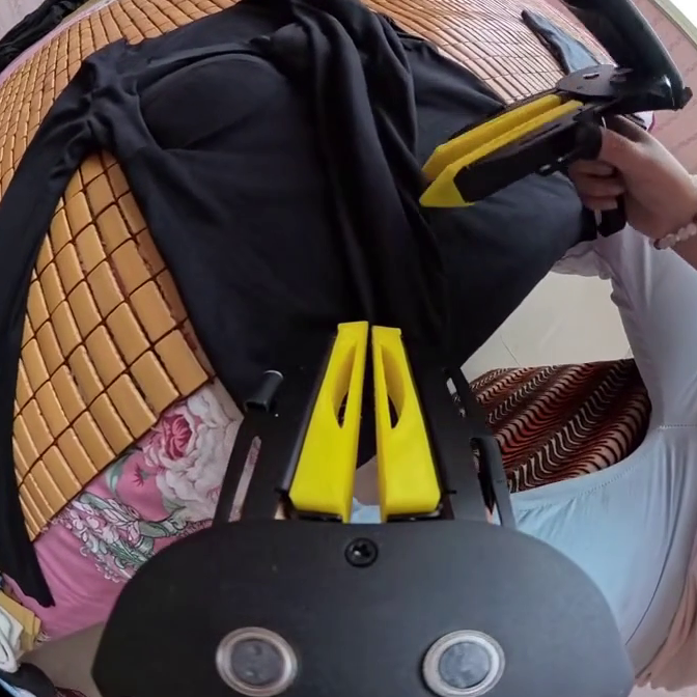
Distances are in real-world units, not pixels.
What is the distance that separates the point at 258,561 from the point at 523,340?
1.126m

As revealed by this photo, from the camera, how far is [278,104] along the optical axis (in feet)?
0.715

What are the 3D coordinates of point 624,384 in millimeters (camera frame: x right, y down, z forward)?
(457, 73, 350)

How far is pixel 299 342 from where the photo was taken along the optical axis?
0.705 feet

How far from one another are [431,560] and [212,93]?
1.168 feet

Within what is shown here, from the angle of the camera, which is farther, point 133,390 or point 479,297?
point 479,297

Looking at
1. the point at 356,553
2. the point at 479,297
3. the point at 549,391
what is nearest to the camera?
the point at 356,553

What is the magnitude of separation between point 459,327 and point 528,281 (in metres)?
0.113

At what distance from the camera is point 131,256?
0.200m

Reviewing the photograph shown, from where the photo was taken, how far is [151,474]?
0.639 feet

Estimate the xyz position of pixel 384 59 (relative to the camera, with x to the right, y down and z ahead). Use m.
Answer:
(0.032, -0.315, 0.220)

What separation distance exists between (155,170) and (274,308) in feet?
0.551

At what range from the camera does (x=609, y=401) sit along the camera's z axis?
1.151 feet

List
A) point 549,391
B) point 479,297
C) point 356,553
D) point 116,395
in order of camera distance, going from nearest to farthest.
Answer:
point 356,553 < point 116,395 < point 479,297 < point 549,391

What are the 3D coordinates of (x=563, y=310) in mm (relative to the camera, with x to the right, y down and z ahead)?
(903, -143, 1016)

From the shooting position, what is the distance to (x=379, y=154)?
0.724 feet

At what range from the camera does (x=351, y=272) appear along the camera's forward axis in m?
0.222

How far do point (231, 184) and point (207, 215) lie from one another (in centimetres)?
3.4

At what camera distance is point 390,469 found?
70mm

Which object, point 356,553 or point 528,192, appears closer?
point 356,553

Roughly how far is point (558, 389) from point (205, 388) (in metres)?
0.594

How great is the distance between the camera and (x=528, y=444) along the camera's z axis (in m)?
0.419

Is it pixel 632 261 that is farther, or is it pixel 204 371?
pixel 632 261
